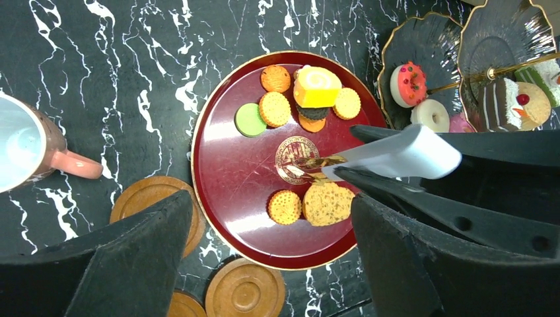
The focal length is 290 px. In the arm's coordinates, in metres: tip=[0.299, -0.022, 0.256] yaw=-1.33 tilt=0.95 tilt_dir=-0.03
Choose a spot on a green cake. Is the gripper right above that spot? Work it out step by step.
Green cake: at (539, 74)
Spot straight below the gripper: (207, 179)
Offset right in the picture ~ 0.418 m
Offset up in the picture ~ 0.142 m
Picture right, in the arm's axes = (cos(yaw), sin(yaw)) = (cos(-1.33), sin(-1.33)) = (0.238, -0.971)
Picture up, in the arm's axes = (-sin(yaw), cos(yaw)) = (0.971, 0.238)
Move = offset right * picture right + offset up * picture up = 0.418 * (0.238, -0.971) + 0.142 * (0.971, 0.238) = (0.237, -0.372) m
Goal = tip + move = (0.299, -0.022) + (0.237, -0.372) = (0.536, -0.394) m
Length of the move = sqrt(0.237**2 + (-0.372)**2) = 0.441 m
Lined up (within 0.02 m)? 0.441 >= 0.02, so no
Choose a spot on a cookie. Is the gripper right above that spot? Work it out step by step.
Cookie: at (275, 78)
Spot straight below the gripper: (207, 179)
Offset right in the picture ~ 0.090 m
Offset up in the picture ~ 0.139 m
Picture right, in the arm's axes = (cos(yaw), sin(yaw)) = (cos(-1.33), sin(-1.33)) = (0.238, -0.971)
Picture up, in the arm's axes = (-sin(yaw), cos(yaw)) = (0.971, 0.238)
Move = offset right * picture right + offset up * picture up = 0.090 * (0.238, -0.971) + 0.139 * (0.971, 0.238) = (0.156, -0.054) m
Goal = tip + move = (0.299, -0.022) + (0.156, -0.054) = (0.455, -0.076) m
Length of the move = sqrt(0.156**2 + (-0.054)**2) = 0.165 m
Lined up (within 0.02 m)? 0.165 >= 0.02, so no
